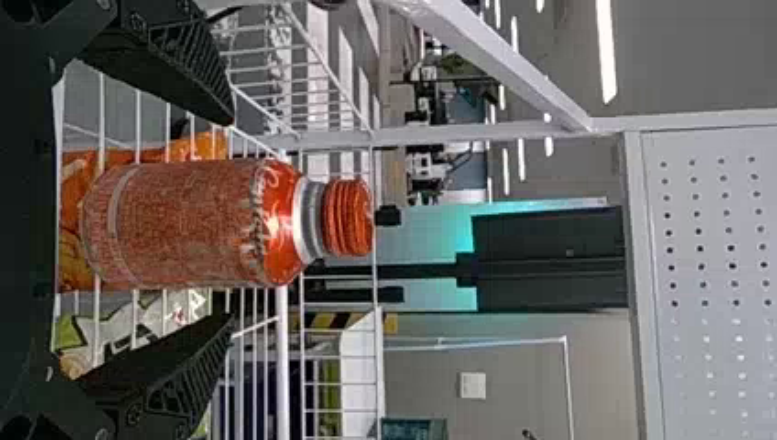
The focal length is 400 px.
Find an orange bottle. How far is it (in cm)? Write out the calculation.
Location: (217, 224)
Opposite edges: (81, 226), (370, 220)
Span in the image = sqrt((370 - 81)^2 + (226 - 220)^2) = 289 px
Actual span ≈ 13.3 cm
Depth = focal length * actual span / span in the image = 400 * 13.3 / 289 = 18.4 cm
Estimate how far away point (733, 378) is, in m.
0.345
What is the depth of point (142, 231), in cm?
17.4
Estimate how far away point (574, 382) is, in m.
1.870
